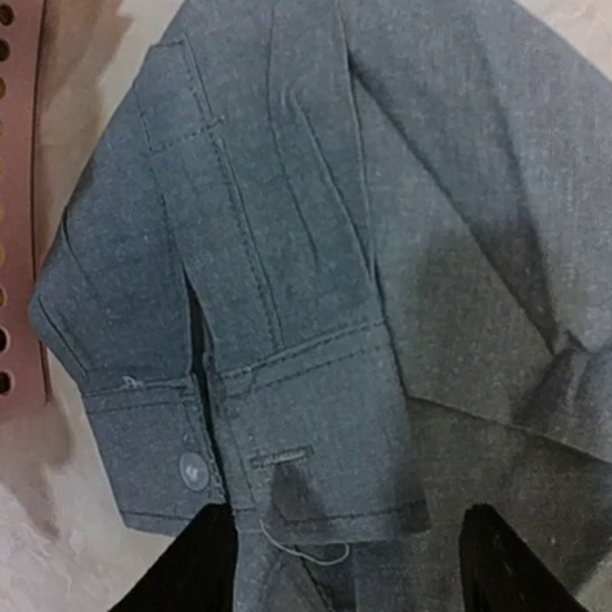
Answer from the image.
If you push the button at (194, 470) sideways from its left side, as seen from the camera, does it move toward the gripper or away from the gripper? Answer: Toward the gripper
From the camera's view, which way would the button at (194, 470) have to be slid to move it away from the gripper, left or right? Answer: Left
